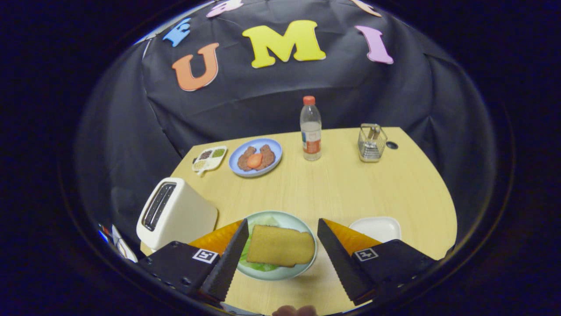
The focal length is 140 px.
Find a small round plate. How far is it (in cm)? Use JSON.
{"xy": [260, 141], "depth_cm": 59.0}
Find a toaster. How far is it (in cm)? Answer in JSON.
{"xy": [178, 217], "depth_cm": 20.2}
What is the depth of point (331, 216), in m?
0.304
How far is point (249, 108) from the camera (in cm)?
67.8
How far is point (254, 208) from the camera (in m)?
0.362
